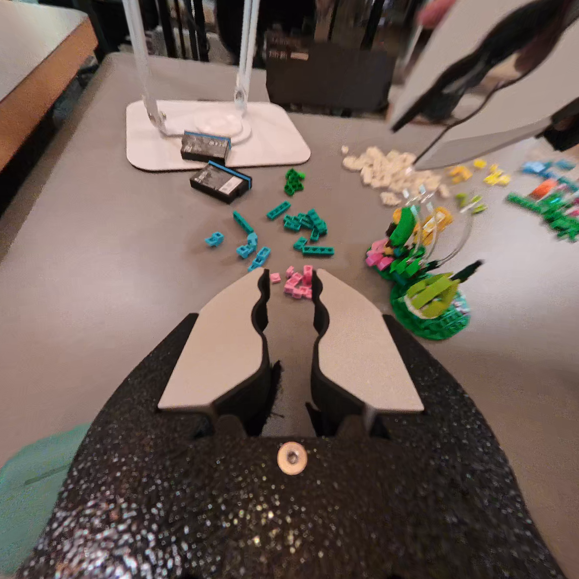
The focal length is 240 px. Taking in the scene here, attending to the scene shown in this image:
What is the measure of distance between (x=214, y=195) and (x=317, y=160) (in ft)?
0.526

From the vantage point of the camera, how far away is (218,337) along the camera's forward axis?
83 millimetres

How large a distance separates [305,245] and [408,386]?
194 millimetres

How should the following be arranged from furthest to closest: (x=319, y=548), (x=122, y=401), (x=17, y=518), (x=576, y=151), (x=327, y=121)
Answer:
(x=576, y=151) → (x=327, y=121) → (x=17, y=518) → (x=122, y=401) → (x=319, y=548)

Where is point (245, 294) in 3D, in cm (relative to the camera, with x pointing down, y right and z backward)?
(0.2, -1.9, -10.4)

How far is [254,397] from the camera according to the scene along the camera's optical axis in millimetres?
71

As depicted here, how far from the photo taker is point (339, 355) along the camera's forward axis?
0.077m

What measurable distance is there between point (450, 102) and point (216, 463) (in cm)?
62.9

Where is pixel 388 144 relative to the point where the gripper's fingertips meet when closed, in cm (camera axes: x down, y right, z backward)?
(-22.6, 16.1, -25.1)

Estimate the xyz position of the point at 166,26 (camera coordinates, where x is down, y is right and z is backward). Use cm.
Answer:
(-145.8, -68.4, -135.0)

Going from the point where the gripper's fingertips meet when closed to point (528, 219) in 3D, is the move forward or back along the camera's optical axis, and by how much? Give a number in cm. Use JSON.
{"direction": "forward", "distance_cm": 19.3}

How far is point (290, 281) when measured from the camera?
0.710 ft

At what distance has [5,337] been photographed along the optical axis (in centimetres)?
16.1

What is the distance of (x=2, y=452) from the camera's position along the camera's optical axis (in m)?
0.131

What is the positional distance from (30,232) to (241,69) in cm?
32.4

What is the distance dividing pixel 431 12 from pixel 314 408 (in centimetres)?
24.5

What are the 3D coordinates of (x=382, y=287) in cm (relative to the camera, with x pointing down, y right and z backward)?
(-0.2, 8.9, -23.3)

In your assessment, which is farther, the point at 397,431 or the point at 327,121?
the point at 327,121

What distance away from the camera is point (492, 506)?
46mm

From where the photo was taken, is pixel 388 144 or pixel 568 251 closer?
pixel 568 251

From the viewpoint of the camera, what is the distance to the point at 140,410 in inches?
2.41

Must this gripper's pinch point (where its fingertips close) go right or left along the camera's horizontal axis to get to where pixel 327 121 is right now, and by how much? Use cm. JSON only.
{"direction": "right", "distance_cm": 6.3}

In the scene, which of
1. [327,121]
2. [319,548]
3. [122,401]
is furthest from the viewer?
[327,121]

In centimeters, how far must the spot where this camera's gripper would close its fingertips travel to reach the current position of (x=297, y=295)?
6.8

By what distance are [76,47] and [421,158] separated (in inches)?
19.78

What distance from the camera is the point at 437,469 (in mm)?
48

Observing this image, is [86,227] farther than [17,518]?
Yes
